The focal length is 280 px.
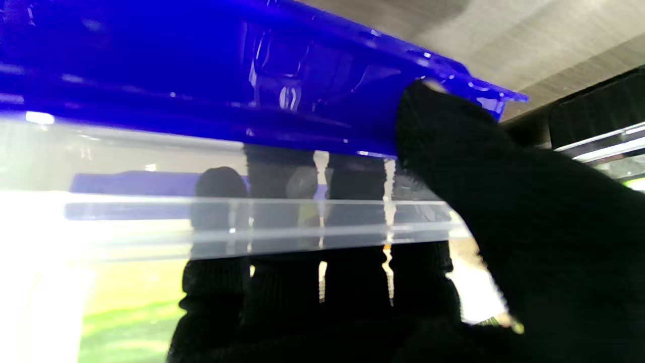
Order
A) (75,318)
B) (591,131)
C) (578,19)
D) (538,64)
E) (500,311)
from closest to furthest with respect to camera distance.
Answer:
(578,19) → (538,64) → (591,131) → (75,318) → (500,311)

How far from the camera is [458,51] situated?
0.108 m

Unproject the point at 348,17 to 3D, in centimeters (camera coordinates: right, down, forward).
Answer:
(0.6, -5.2, 8.8)

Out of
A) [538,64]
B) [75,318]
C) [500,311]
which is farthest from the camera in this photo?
[500,311]

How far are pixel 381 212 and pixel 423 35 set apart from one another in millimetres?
66

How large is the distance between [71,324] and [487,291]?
56.3cm

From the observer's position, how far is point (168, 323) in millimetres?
302

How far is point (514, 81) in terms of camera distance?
132mm

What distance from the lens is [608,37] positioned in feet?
0.350

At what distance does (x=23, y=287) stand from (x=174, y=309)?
145 mm

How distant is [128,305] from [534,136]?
1.350ft

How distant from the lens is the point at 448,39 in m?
0.101

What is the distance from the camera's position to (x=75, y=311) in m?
0.282

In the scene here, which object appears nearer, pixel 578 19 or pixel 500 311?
pixel 578 19

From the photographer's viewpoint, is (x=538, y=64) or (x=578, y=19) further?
(x=538, y=64)

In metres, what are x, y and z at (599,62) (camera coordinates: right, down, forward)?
(0.123, -0.053, 0.123)

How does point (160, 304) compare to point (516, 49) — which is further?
point (160, 304)

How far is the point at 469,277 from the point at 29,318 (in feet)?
1.868

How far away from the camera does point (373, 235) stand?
0.102 meters

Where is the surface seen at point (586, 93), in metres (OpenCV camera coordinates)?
(0.142, -0.047, 0.150)

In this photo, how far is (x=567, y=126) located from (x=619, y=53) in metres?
0.048

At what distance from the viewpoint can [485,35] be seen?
0.329 feet

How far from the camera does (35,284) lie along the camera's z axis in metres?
0.278
